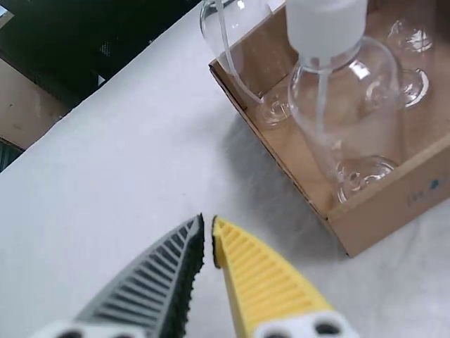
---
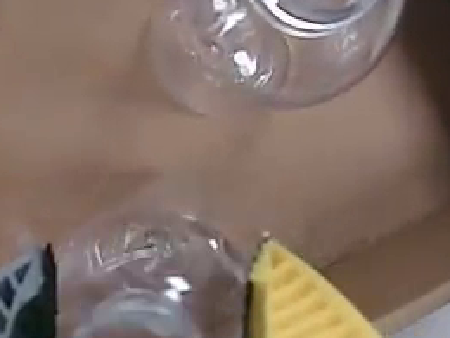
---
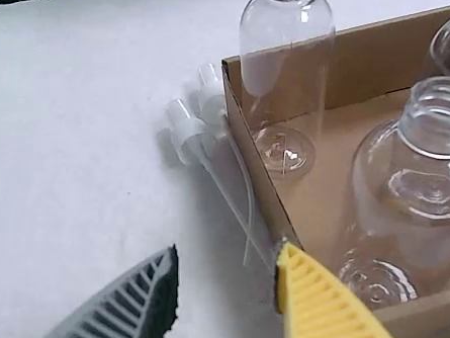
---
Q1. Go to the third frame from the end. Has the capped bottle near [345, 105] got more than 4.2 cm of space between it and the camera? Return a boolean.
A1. True

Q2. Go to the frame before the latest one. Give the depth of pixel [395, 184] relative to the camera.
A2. Depth: 22.8 cm.

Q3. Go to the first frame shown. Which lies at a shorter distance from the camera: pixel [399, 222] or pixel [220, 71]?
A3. Looks like pixel [399, 222].

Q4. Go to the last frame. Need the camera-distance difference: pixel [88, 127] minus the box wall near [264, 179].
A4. My estimate is 5.4 cm.

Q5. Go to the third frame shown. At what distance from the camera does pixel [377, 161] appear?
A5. I'd say 12.7 cm.

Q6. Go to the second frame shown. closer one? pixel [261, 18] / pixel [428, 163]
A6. That would be pixel [261, 18].

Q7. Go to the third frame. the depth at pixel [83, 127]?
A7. That's 25.3 cm.

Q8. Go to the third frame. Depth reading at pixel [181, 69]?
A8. Approximately 27.6 cm.

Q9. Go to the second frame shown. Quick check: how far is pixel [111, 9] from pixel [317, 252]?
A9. About 8.8 cm apart.

